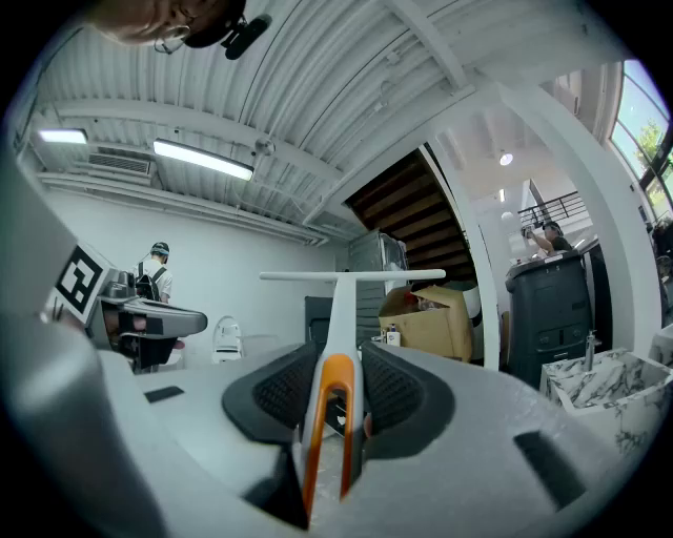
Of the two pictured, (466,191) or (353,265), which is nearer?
(466,191)

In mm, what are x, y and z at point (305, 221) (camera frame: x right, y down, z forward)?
(-546, -724, 2548)

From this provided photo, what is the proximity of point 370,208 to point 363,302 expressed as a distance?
4.821 ft

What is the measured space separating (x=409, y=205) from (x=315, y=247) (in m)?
2.106

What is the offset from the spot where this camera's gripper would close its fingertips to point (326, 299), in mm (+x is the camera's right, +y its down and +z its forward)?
(-230, 647, 2992)

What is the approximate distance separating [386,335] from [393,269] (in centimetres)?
76.5

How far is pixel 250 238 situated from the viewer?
8.686ft

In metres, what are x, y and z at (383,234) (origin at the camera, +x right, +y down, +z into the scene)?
(0.486, -0.326, 1.670)

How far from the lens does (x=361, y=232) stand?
3315 millimetres

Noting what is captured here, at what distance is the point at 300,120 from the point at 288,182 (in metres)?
0.940

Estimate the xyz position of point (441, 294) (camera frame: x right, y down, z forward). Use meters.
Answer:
(0.690, 0.202, 0.951)

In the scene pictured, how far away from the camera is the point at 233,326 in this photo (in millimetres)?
2087

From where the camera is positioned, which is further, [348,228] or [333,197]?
[348,228]

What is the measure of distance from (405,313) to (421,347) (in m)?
0.429

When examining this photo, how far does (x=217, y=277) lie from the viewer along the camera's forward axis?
7.061ft

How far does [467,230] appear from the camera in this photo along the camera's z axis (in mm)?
916

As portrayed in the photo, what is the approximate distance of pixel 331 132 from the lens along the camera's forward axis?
142.9 cm

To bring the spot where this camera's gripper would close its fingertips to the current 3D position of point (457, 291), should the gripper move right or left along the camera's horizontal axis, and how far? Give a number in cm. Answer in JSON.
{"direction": "right", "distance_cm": 98.1}

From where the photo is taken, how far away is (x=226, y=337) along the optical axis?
1.971 m

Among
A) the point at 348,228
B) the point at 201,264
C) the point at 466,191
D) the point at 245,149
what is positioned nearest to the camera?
the point at 466,191

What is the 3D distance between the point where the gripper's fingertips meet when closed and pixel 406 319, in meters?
1.007

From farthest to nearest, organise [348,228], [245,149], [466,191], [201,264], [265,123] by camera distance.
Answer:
[348,228], [201,264], [245,149], [265,123], [466,191]

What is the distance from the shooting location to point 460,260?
2.152 m

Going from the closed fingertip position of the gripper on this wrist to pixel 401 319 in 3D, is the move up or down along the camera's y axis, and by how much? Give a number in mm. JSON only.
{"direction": "down", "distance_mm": 315}

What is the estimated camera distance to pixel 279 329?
8.264 feet

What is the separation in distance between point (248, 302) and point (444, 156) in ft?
10.267

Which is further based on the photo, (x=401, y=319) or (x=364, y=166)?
(x=364, y=166)
